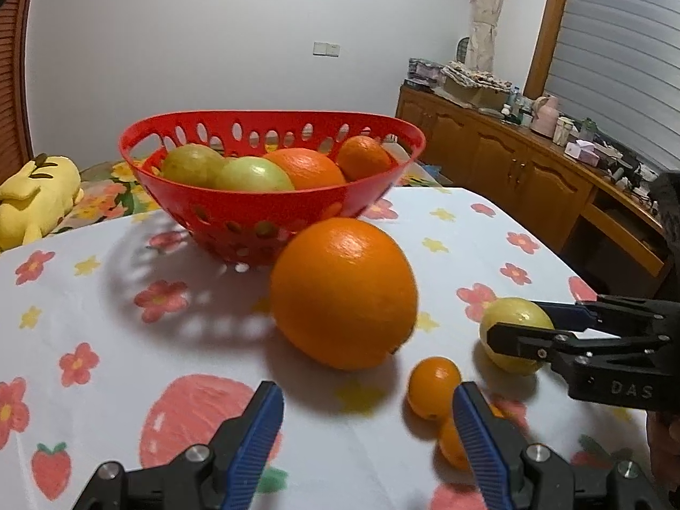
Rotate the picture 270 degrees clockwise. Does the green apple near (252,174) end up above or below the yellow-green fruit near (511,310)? below
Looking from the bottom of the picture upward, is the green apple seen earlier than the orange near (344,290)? no
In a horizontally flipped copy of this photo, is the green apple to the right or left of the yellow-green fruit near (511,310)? right
